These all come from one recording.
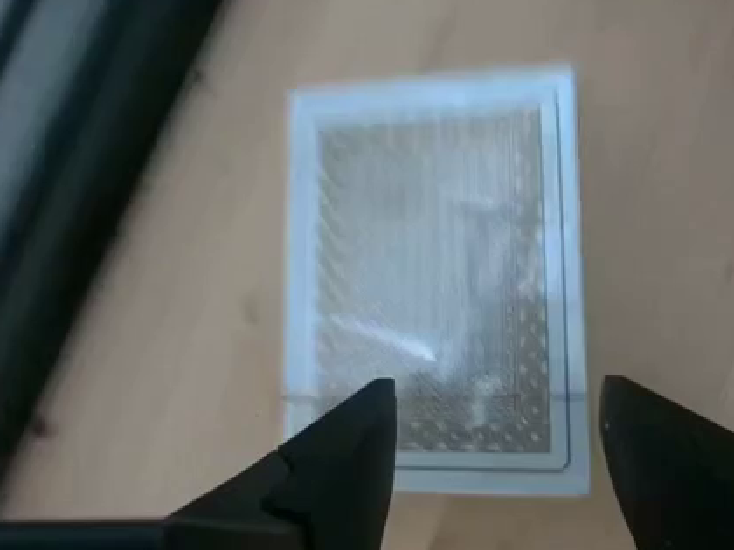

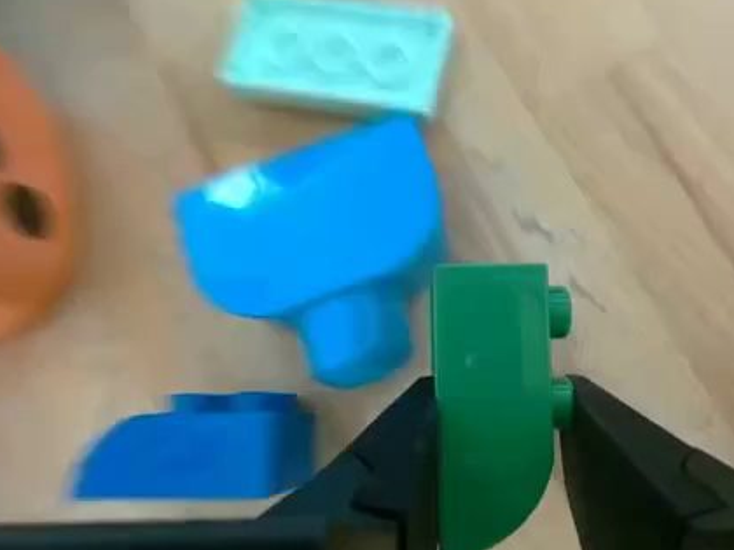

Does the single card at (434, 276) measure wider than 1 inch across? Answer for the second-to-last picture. Yep.
